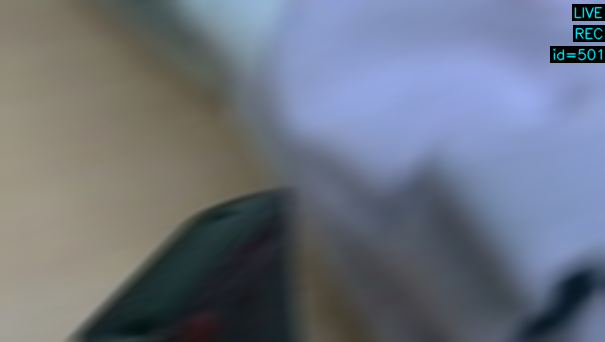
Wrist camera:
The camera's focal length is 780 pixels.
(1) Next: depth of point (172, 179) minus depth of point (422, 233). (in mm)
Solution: 85
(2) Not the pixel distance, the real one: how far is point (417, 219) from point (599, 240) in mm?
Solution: 26
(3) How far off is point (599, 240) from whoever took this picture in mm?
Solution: 90
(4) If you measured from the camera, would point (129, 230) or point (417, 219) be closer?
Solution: point (417, 219)
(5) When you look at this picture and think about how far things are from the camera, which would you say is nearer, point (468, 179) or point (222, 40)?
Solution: point (468, 179)
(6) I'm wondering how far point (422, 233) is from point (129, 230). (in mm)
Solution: 93
